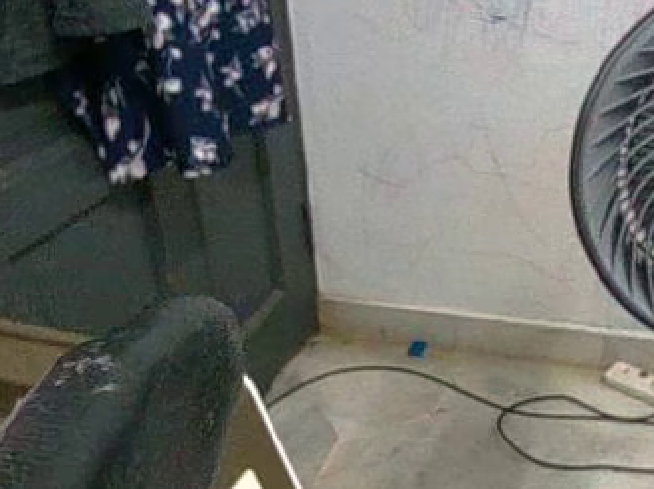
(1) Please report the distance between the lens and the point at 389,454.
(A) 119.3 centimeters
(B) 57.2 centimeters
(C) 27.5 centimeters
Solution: A
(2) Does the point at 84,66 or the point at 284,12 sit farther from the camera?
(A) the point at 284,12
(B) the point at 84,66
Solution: A
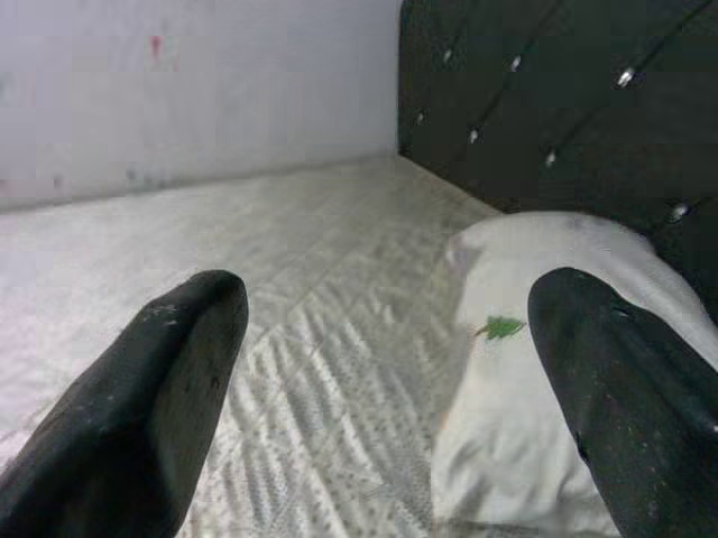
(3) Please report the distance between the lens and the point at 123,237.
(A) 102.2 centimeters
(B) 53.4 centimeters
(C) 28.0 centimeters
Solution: A
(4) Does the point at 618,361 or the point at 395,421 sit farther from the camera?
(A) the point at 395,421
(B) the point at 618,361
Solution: A
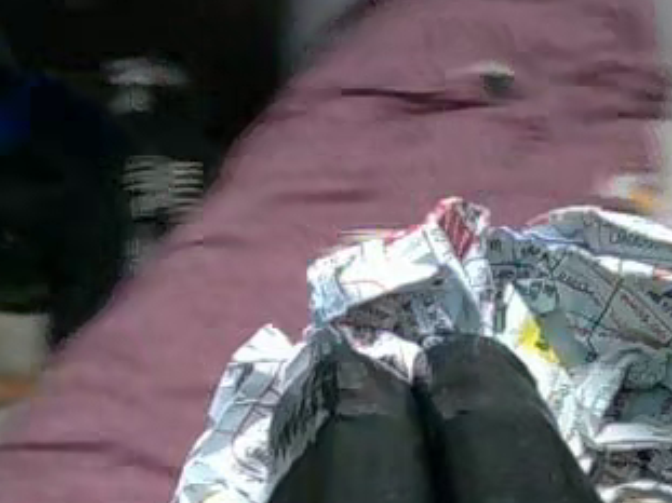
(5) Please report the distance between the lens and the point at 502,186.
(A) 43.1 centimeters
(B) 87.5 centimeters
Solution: B
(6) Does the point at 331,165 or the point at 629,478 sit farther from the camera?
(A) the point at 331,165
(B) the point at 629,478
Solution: A
